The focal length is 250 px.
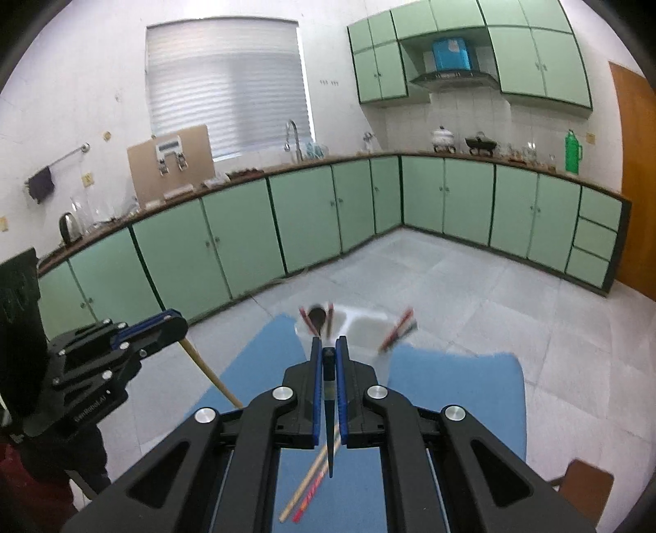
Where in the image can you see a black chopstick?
[329,431]

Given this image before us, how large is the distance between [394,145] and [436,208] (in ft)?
3.775

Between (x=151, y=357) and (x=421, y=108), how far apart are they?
10.851 feet

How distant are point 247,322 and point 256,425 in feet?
4.788

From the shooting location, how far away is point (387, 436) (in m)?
0.062

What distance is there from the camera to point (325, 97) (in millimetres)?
2017

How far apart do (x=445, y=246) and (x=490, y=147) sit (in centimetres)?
100.3

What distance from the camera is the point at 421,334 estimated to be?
3.868ft

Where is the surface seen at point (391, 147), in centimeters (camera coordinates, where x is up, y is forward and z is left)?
(161.1, 272.5, -78.6)

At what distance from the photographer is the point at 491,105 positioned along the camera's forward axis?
156.8 centimetres

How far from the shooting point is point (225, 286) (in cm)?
151.0

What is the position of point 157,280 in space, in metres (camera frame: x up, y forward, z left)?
(-0.010, 1.204, 0.977)

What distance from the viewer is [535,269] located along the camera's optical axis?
4.916ft

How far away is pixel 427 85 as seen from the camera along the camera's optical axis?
5.678ft

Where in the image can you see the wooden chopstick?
(209, 373)

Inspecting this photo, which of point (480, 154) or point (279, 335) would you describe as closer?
point (279, 335)

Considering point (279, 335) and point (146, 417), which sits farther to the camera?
point (146, 417)

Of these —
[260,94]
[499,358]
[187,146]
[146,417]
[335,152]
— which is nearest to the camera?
[499,358]

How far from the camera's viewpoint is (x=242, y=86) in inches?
60.25
